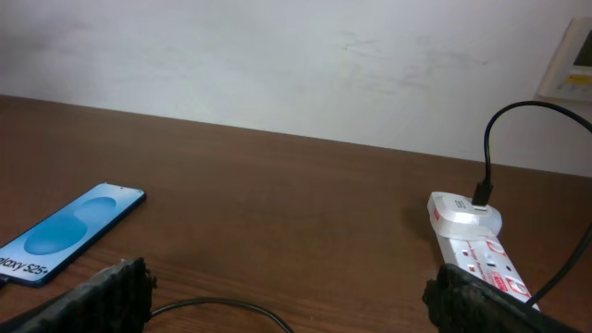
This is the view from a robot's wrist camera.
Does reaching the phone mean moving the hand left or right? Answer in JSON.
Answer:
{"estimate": "left"}
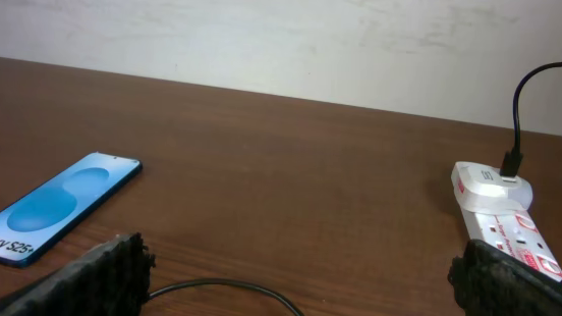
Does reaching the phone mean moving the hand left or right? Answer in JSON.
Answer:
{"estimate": "left"}
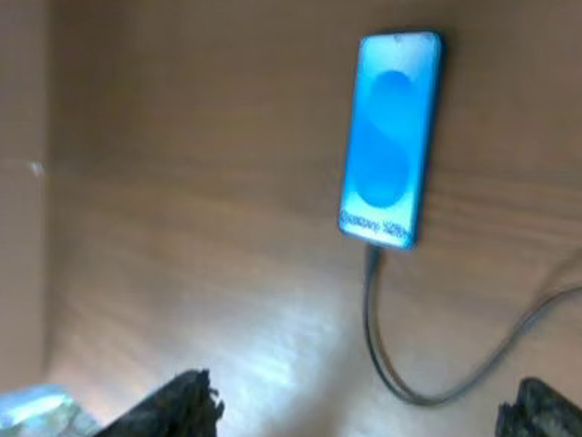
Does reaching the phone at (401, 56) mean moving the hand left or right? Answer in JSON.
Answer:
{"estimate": "right"}
